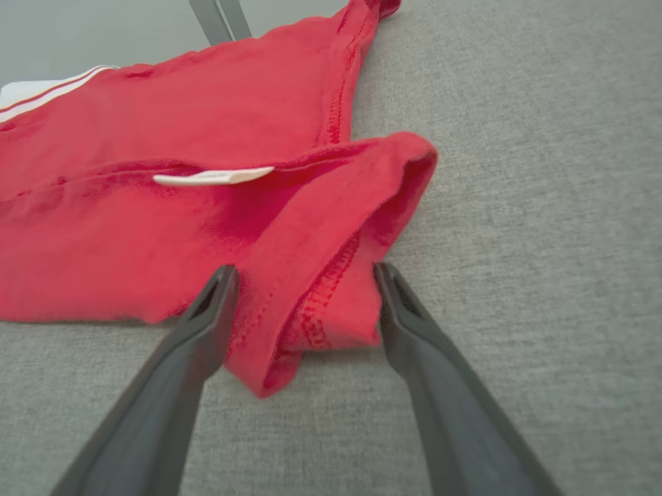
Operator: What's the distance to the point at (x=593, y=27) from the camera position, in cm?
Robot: about 17.1 centimeters
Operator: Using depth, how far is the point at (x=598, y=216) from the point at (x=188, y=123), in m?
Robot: about 0.192 meters
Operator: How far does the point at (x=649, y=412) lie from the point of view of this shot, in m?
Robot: about 0.084 meters
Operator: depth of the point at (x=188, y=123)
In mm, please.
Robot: about 189 millimeters
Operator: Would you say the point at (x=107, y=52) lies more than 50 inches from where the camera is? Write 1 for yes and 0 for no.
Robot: 0
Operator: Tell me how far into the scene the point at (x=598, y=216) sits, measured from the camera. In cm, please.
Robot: about 11.2 centimeters
